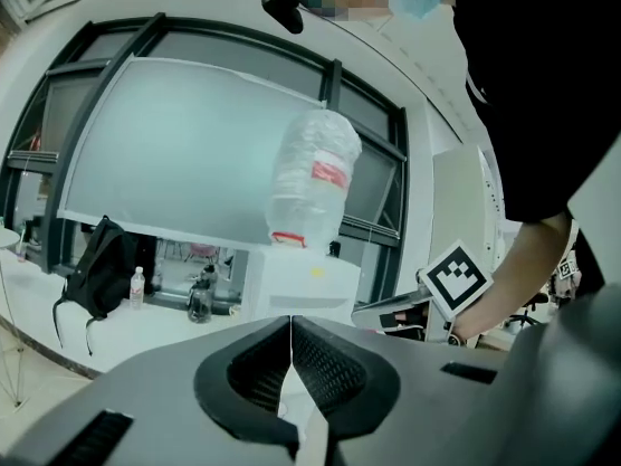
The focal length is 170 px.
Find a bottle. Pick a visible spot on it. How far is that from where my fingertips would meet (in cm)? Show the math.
Where the fingertips would meet: at (301, 312), depth ~ 11.0 cm
Bottle: at (319, 148), depth ~ 47.7 cm
Ahead = object depth - fingertip depth = 47.7 - 11.0 = 36.7 cm
Right of the fingertips ~ 8.5 cm
Down from the fingertips ~ -32.1 cm
Straight-line distance = sqrt(ahead**2 + right**2 + down**2) = sqrt(36.7**2 + 8.5**2 + (-32.1)**2) = 49.5 cm
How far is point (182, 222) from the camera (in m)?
0.942
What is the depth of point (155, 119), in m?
0.812
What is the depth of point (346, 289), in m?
0.503
